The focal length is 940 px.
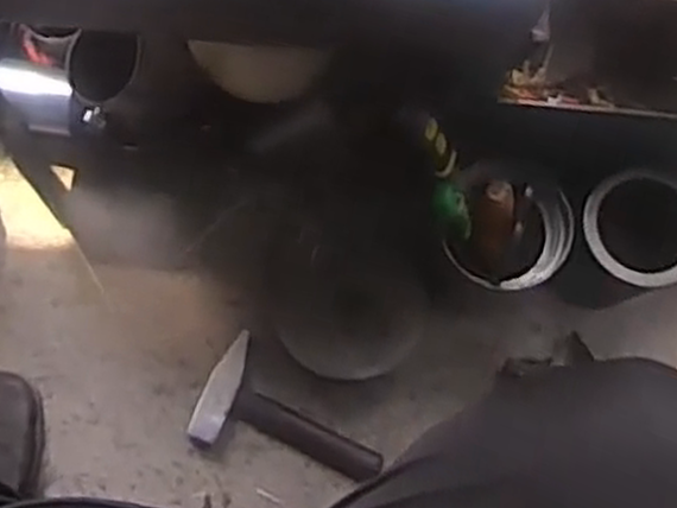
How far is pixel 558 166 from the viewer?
894 millimetres

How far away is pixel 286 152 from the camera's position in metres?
0.924

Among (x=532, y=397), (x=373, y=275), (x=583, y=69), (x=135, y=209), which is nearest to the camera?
(x=532, y=397)

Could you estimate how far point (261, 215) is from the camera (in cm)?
94.3

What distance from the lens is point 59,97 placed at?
908mm

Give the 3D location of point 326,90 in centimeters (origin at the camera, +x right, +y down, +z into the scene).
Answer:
(-1.2, -15.7, 90.0)

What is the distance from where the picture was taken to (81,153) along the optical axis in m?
0.982

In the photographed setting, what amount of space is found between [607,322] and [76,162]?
0.591 m

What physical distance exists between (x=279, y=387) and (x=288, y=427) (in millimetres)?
42

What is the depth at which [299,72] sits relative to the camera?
2.890 ft

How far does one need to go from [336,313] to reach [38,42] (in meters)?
0.438

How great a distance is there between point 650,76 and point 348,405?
0.416 m

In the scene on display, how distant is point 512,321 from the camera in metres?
0.992

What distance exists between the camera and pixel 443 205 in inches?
31.45

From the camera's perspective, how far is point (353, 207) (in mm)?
898

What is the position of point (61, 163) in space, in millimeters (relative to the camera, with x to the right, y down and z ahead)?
(-298, -97, 991)

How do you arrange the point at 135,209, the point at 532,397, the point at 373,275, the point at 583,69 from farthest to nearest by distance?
the point at 135,209
the point at 373,275
the point at 583,69
the point at 532,397

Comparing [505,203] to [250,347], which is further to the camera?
[250,347]

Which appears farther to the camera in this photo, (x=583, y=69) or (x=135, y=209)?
(x=135, y=209)

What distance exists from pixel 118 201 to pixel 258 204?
0.158 meters

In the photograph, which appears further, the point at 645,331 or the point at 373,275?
the point at 645,331

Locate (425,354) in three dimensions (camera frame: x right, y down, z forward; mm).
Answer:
(87, 100, 960)

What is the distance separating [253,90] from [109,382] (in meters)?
0.338
